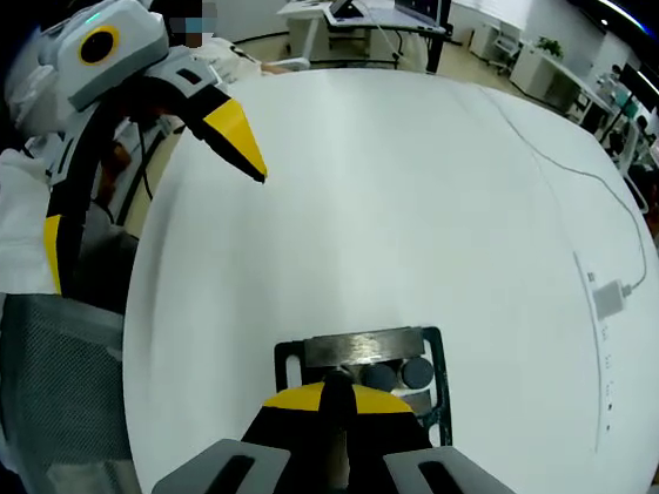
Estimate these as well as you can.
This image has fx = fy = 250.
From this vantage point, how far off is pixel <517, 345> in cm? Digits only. 17.6
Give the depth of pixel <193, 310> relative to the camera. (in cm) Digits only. 20.2
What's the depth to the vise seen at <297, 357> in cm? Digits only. 18.0
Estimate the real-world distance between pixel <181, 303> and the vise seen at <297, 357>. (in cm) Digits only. 12.5
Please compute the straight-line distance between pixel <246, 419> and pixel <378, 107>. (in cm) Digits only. 42.7
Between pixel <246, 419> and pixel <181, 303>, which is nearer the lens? pixel <246, 419>
